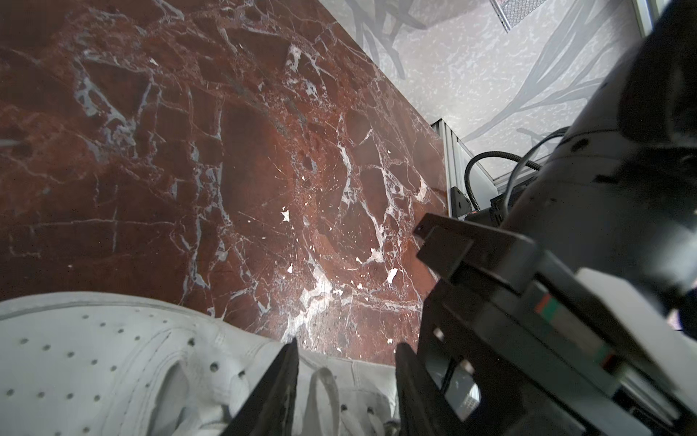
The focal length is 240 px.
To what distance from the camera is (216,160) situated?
0.218m

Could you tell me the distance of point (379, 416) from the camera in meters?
0.120

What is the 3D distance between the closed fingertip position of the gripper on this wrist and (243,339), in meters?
0.070

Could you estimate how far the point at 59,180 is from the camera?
149mm

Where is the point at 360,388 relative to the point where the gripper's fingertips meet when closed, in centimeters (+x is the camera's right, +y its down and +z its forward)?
(0.8, 3.5, 3.6)

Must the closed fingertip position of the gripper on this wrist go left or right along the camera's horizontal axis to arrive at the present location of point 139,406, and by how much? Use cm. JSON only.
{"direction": "left", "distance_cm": 7.9}

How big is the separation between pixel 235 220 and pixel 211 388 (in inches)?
5.19

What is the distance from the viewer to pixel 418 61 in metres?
0.563

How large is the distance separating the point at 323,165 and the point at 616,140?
0.830ft

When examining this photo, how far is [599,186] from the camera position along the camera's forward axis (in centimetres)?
8.5

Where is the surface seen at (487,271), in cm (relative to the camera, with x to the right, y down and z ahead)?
(3.9, 1.4, 6.9)

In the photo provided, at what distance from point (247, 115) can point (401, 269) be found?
0.841 ft

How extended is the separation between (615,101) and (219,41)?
326 mm

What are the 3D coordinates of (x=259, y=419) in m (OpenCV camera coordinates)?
(-0.022, 0.047, 0.060)

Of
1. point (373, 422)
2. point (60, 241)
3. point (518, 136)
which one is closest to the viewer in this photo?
point (373, 422)

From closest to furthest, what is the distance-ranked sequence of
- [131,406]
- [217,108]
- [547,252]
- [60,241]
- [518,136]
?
[547,252]
[131,406]
[60,241]
[217,108]
[518,136]

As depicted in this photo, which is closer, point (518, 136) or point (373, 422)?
point (373, 422)

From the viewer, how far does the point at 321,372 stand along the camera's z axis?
128 mm

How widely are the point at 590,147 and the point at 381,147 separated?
0.331m

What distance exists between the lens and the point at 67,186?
151 millimetres

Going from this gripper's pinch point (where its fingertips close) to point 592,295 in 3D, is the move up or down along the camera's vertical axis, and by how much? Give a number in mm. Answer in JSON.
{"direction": "up", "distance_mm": 31}

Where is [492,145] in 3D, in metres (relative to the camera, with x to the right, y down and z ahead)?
(0.416, -0.191, 0.698)

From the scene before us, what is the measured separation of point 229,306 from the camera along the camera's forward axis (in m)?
0.186

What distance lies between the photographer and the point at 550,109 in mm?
601

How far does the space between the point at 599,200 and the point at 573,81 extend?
2.255 ft

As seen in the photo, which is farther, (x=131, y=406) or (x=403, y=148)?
(x=403, y=148)

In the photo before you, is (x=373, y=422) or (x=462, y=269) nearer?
(x=462, y=269)
